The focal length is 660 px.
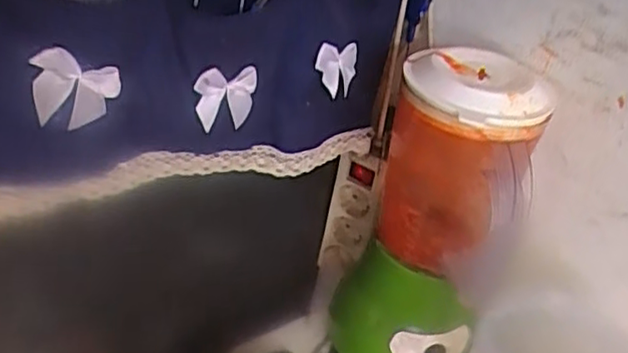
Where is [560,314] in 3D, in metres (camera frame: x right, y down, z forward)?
(0.213, 0.119, 0.571)

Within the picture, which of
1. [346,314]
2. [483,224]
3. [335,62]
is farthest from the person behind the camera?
[346,314]

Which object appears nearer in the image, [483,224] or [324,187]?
[483,224]

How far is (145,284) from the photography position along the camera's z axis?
0.76m

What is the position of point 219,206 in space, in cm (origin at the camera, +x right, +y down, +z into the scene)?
(-10.4, 3.2, 72.8)

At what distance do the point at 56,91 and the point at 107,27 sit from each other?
0.05 m

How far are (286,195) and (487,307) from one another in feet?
0.87

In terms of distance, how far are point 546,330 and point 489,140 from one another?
0.19 m

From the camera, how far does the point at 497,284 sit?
22.39 inches

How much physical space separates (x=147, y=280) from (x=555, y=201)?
0.45 meters

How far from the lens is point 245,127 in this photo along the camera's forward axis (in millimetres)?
516

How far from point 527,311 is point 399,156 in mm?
176

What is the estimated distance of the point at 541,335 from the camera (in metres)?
0.57

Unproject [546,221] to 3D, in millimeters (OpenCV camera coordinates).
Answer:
(204, 39, 580)

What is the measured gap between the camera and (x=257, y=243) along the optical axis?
30.76 inches

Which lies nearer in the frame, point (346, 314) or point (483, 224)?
point (483, 224)

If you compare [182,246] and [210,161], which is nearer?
[210,161]

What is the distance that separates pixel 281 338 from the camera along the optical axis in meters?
0.67

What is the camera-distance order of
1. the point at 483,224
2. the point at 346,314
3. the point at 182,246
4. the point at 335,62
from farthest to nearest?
the point at 182,246 → the point at 346,314 → the point at 483,224 → the point at 335,62

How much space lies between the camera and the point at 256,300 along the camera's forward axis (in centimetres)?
81.7

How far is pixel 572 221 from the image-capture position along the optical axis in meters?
0.57

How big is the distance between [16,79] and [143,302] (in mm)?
437

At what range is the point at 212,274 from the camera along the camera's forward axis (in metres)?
0.78
